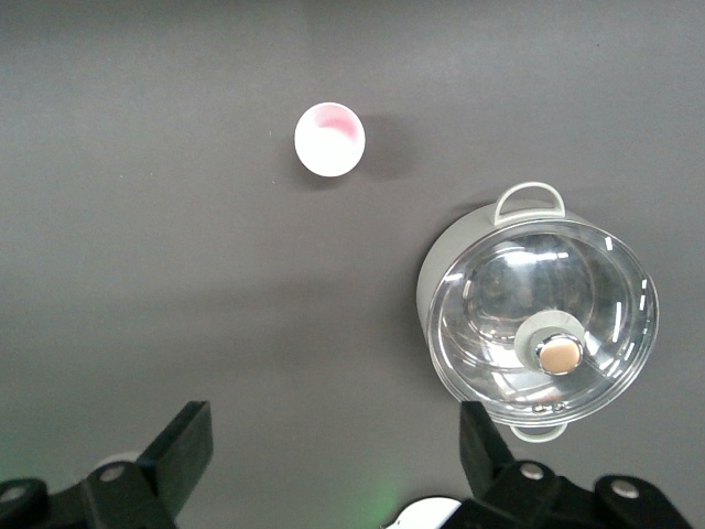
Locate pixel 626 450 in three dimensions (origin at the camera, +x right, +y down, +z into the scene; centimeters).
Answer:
(40.8, 27.8, 63.7)

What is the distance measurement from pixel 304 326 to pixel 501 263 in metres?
0.28

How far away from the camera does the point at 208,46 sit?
1.688ft

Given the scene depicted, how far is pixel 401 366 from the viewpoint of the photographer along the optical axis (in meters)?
0.62

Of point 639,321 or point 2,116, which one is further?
point 2,116

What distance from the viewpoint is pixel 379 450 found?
66.2 centimetres

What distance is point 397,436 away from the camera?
2.143 ft

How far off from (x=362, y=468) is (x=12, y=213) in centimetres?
63.4

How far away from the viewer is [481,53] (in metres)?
0.50

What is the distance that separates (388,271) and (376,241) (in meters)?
0.04

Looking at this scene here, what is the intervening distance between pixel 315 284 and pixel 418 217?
167 mm

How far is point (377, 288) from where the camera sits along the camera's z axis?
0.59 metres

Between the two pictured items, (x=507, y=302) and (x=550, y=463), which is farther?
(x=550, y=463)

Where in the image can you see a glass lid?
(540, 331)

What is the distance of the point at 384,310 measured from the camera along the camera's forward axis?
23.49 inches

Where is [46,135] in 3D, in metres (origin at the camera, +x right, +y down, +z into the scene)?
(-0.406, -0.172, 0.554)

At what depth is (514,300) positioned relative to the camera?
544mm
